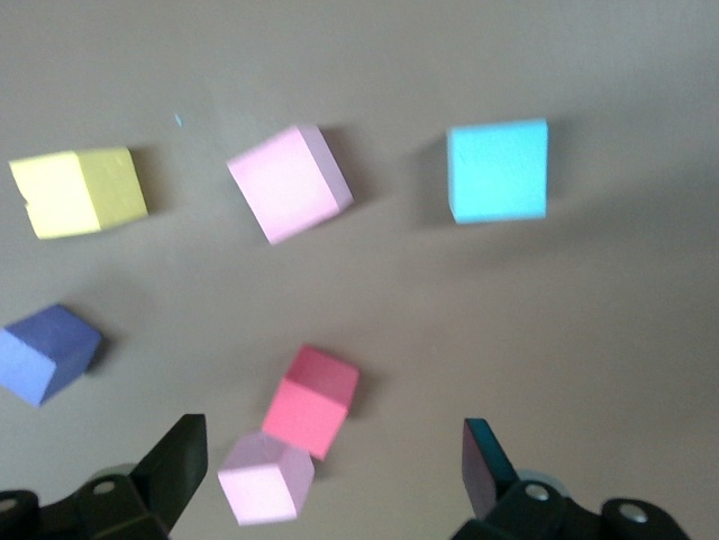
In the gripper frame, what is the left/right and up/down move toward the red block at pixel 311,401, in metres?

0.032 m to the left; 0.059 m down

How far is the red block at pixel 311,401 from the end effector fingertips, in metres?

0.203 m

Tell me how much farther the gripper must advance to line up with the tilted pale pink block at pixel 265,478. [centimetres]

21.8 cm

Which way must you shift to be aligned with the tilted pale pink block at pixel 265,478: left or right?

Left

